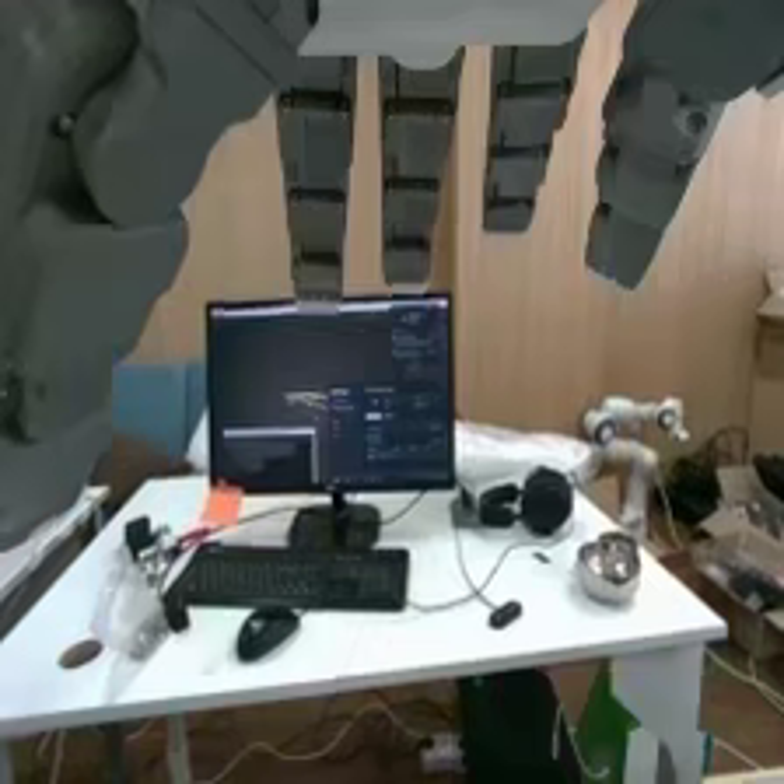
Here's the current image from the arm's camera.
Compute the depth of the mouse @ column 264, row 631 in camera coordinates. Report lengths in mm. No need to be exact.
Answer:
751
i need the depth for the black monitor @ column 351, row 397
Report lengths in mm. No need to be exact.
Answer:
1047
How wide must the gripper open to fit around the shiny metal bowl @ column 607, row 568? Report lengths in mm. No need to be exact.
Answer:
107
